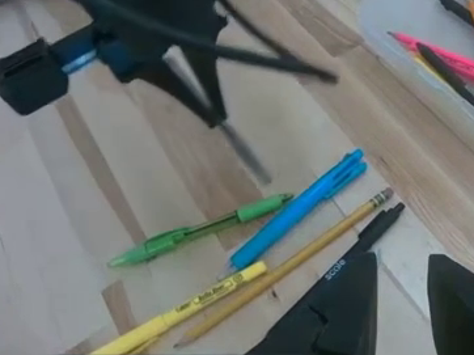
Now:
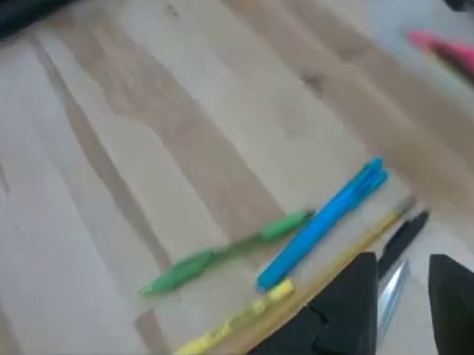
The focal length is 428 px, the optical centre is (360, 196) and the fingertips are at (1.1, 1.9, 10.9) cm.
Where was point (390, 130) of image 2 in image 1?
[372, 124]
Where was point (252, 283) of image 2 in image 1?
[224, 261]
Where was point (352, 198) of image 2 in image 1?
[331, 186]
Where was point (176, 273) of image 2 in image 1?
[148, 247]
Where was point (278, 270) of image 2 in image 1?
[252, 251]
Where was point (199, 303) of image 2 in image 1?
[169, 277]
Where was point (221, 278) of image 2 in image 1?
[194, 254]
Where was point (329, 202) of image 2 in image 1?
[307, 188]
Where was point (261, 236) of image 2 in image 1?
[237, 217]
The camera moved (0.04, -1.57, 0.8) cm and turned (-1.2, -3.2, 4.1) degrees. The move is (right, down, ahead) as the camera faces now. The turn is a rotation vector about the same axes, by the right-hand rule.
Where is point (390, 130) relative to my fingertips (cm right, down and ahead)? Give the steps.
In image 1: (372, 124)
Lens distortion: small
Without the rotation = (372, 124) rotated by (1.2, 3.2, -4.1) degrees = (391, 113)
Shift in y = 113 − 130 = -17 px
Pixels from centre = 113 − 196 = -83 px
Depth = (focal length × move down − pixels from centre × move ahead) ÷ shift = (428 × (-1.57) − (-83) × 0.8) ÷ (-17) = (-671.96 − (-66.4)) ÷ (-17) = -605.56 ÷ (-17) = 35.6 cm
Right of the camera = (x − centre x) × depth ÷ focal length = (390 − 360) × 35.6 ÷ 428 = 2.5 cm
Down from the camera = (y − centre y) × depth ÷ focal length = (130 − 196) × 35.6 ÷ 428 = -5.5 cm
From the fingertips = (right, down, depth) − fingertips = (2.5, -5.5, 35.6) − (1.1, 1.9, 10.9) = (1.4, -7.4, 24.7) cm
Is that point where the fingertips would close? no
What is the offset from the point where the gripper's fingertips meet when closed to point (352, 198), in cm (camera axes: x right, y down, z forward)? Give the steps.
In image 1: (331, 186)
Lens distortion: small
Without the rotation = (331, 186) rotated by (1.2, 3.2, -4.1) degrees = (354, 178)
Shift in y = 178 − 198 = -20 px
Pixels from centre = 178 − 196 = -18 px
Depth = (focal length × move down − pixels from centre × move ahead) ÷ shift = (428 × (-1.57) − (-18) × 0.8) ÷ (-20) = (-671.96 − (-14.4)) ÷ (-20) = -657.56 ÷ (-20) = 32.9 cm
Right of the camera = (x − centre x) × depth ÷ focal length = (352 − 360) × 32.9 ÷ 428 = -0.6 cm
Down from the camera = (y − centre y) × depth ÷ focal length = (198 − 196) × 32.9 ÷ 428 = 0.2 cm
From the fingertips = (right, down, depth) − fingertips = (-0.6, 0.2, 32.9) − (1.1, 1.9, 10.9) = (-1.7, -1.7, 22.0) cm
Is that point where the fingertips would close? no
